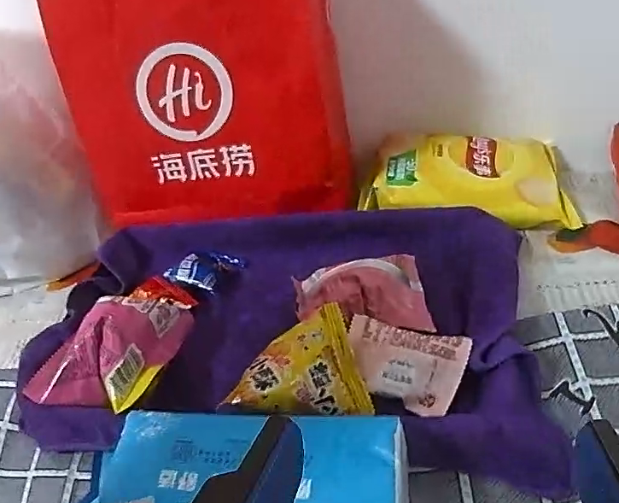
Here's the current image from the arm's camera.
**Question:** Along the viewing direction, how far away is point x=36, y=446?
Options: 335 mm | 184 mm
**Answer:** 335 mm

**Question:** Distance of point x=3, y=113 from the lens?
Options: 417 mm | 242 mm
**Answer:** 417 mm

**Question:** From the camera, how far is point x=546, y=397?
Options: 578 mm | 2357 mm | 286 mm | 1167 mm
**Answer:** 286 mm

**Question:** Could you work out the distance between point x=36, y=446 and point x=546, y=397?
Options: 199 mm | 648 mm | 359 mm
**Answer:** 359 mm

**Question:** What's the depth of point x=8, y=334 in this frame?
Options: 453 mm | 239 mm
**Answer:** 453 mm

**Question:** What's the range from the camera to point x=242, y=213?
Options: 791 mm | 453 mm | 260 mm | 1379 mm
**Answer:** 453 mm

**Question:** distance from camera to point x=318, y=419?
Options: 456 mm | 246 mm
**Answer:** 246 mm

